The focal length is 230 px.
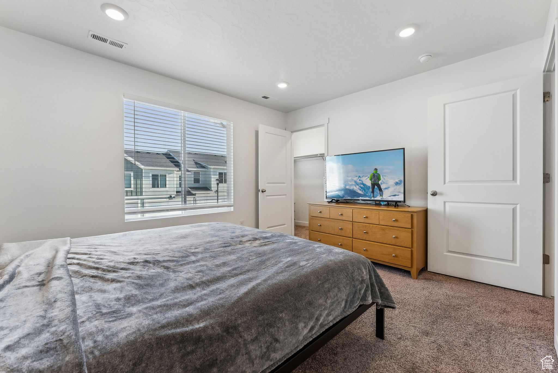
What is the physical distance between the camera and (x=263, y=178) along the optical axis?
4.14m

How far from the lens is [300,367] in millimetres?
1356

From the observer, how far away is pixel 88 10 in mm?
1936

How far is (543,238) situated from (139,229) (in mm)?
4332

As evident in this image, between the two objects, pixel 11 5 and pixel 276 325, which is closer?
pixel 276 325

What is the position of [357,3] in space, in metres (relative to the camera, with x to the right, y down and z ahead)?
(0.63, -1.48, 1.90)

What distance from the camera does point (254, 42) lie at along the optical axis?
2.39 meters

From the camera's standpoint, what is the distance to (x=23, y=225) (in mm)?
2232

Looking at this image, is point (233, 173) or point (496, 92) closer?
point (496, 92)

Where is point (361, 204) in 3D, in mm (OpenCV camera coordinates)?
(1188, 262, 3383)

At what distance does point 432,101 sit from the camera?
2.83 metres

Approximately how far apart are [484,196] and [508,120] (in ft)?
2.60

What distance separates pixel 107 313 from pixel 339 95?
3.95 metres

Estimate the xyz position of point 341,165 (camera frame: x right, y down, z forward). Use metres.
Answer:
(0.95, -0.32, 3.55)

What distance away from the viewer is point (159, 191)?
3.15 metres

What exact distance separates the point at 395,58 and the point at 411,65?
0.33 meters

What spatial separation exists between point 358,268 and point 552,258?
2.24 meters

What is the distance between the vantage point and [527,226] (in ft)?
7.41

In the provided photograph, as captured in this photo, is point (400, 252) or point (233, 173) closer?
point (400, 252)

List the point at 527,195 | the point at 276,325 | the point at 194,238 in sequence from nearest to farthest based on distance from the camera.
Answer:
1. the point at 276,325
2. the point at 194,238
3. the point at 527,195

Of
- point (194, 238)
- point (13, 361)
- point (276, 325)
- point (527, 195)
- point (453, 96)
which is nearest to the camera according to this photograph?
point (13, 361)

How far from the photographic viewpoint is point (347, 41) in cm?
238

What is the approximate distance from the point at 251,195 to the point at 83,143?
2.37m
